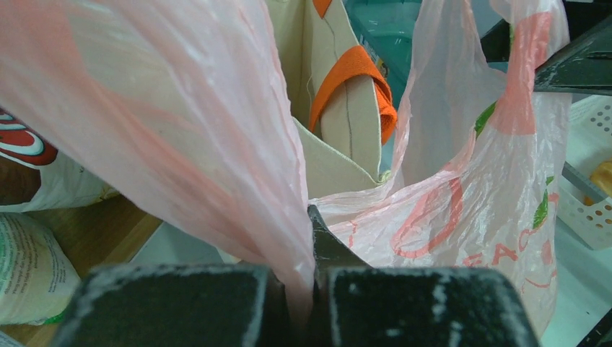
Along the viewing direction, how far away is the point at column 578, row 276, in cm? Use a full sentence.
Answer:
From the lens, the point at column 578, row 276 is about 43.5 cm away.
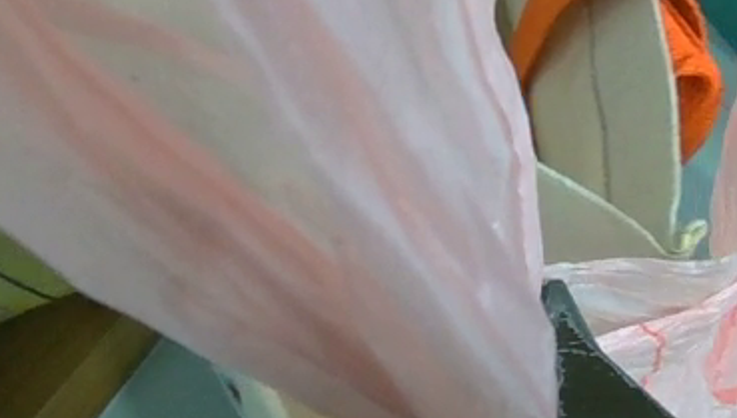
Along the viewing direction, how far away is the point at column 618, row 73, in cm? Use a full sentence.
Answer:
From the lens, the point at column 618, row 73 is about 22.4 cm away.
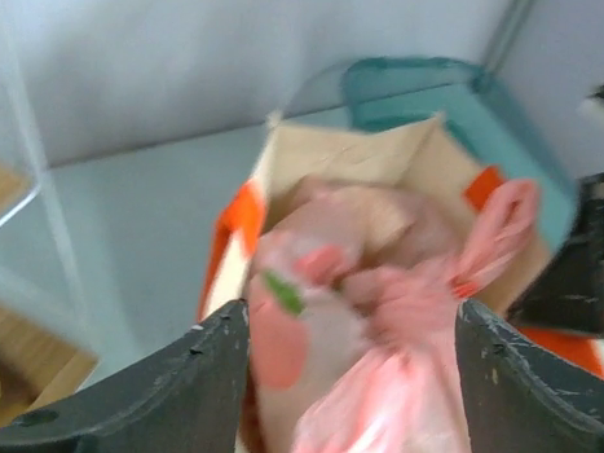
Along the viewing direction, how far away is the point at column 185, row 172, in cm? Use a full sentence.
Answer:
From the lens, the point at column 185, row 172 is about 69.6 cm away.
